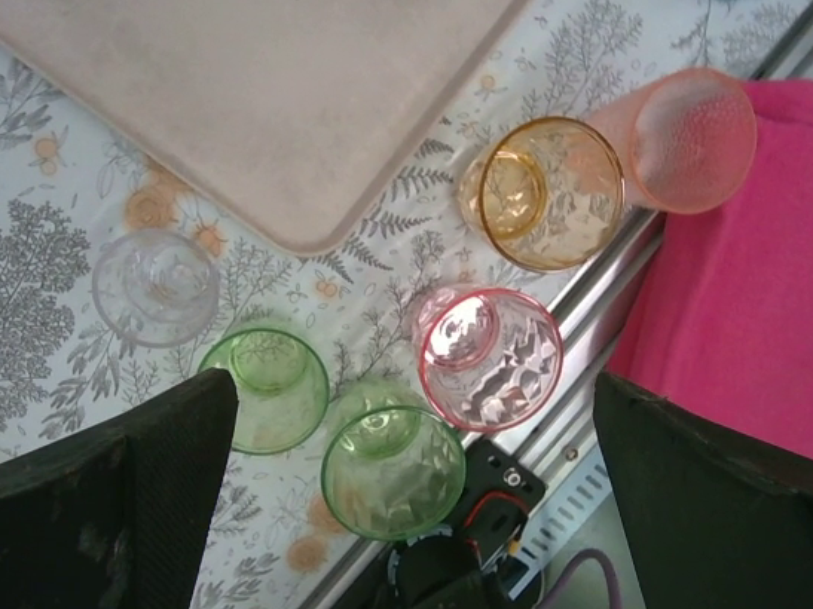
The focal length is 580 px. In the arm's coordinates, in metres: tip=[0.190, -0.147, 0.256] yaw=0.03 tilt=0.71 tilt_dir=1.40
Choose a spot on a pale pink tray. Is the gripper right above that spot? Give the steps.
Pale pink tray: pixel (283, 77)
Spot straight below the gripper: (353, 272)
Gap right in the image ~ -0.042 m
Gap up in the image ~ 0.122 m
Image right, in the arm's axes = (cos(yaw), sin(yaw)) = (cos(0.03), sin(0.03)) = (1.000, 0.030)
Image up, in the arm's axes = (-sin(yaw), cos(yaw)) = (-0.030, 1.000)
Move = gap right * image right + gap up * image up = -0.042 * (1.000, 0.030) + 0.122 * (-0.030, 1.000) = (-0.046, 0.121) m
Goal = tip + move = (0.190, -0.147) + (-0.046, 0.121) = (0.144, -0.026) m
Distance to move = sqrt((-0.046)**2 + 0.121**2) = 0.129 m
Lined up (within 0.02 m)? 0.129 >= 0.02, so no
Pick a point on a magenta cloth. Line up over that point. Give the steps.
Magenta cloth: pixel (751, 327)
Spot straight below the gripper: (353, 272)
Gap right in the image ~ 0.270 m
Gap up in the image ~ -0.039 m
Image right, in the arm's axes = (cos(yaw), sin(yaw)) = (cos(0.03), sin(0.03)) = (1.000, 0.030)
Image up, in the arm's axes = (-sin(yaw), cos(yaw)) = (-0.030, 1.000)
Move = gap right * image right + gap up * image up = 0.270 * (1.000, 0.030) + (-0.039) * (-0.030, 1.000) = (0.271, -0.031) m
Goal = tip + move = (0.190, -0.147) + (0.271, -0.031) = (0.461, -0.178) m
Distance to move = sqrt(0.271**2 + (-0.031)**2) = 0.273 m
Lined up before moving (within 0.02 m)? 0.273 >= 0.02, so no
